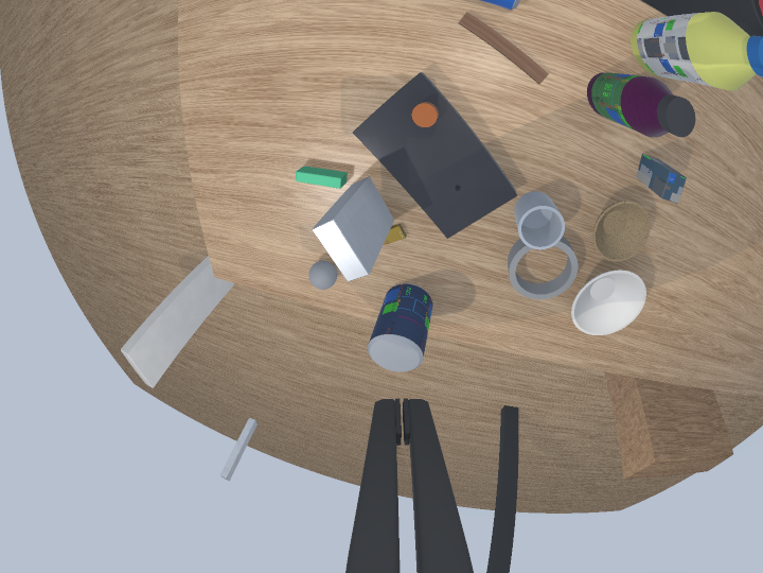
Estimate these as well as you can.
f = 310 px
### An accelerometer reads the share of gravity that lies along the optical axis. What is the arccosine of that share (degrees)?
41 deg.

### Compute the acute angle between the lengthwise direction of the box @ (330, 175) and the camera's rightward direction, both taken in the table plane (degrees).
7 deg.

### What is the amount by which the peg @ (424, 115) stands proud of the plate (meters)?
0.017 metres.

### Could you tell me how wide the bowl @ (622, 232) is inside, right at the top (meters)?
0.076 metres.

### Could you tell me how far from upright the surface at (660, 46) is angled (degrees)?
0 deg.

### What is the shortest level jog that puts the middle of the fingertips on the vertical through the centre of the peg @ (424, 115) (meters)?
0.056 metres.

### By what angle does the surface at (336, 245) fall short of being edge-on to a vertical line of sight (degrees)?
90 deg.

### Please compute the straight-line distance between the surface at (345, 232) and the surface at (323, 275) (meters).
0.161 metres.

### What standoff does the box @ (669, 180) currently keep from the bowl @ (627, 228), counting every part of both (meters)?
0.024 metres.

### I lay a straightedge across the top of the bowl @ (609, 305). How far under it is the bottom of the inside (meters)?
0.035 metres.

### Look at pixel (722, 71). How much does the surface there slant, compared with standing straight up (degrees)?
30 deg.

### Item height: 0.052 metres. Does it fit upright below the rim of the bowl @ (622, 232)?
No.

